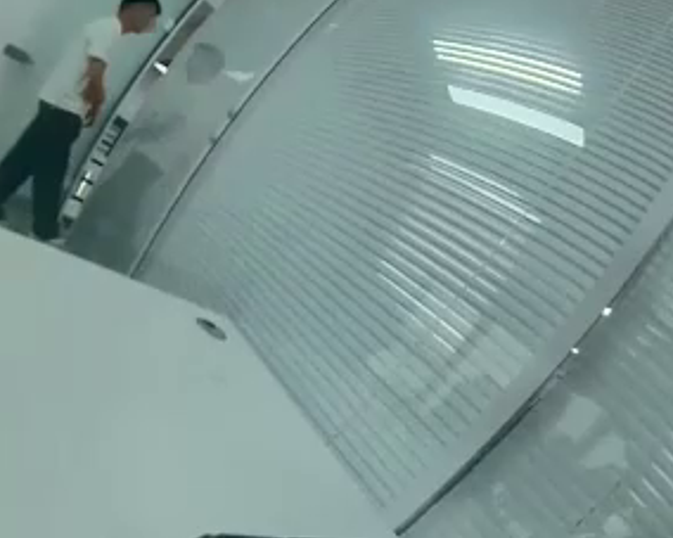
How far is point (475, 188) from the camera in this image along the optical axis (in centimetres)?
62.7

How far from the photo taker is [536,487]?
38.0 centimetres

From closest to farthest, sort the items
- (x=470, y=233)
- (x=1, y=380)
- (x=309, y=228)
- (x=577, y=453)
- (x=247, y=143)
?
(x=1, y=380) < (x=577, y=453) < (x=470, y=233) < (x=309, y=228) < (x=247, y=143)

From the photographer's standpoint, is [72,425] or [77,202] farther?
[77,202]

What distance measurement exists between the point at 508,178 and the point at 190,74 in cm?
165.2

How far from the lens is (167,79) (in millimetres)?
1909

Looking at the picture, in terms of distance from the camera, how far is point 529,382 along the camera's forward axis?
432 millimetres

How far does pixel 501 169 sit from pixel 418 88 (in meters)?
0.306

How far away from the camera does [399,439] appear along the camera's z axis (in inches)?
19.65

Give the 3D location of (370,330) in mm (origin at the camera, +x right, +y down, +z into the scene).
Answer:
(60, 103, 610)

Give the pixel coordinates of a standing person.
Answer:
[69, 107]

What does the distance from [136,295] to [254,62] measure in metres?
1.066

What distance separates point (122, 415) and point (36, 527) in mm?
163

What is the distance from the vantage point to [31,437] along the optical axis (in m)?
0.207

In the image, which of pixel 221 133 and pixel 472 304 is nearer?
pixel 472 304

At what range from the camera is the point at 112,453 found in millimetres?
254

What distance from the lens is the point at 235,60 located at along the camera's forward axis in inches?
55.81

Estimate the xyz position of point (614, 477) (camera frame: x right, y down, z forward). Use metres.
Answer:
(0.364, 0.231, 0.341)
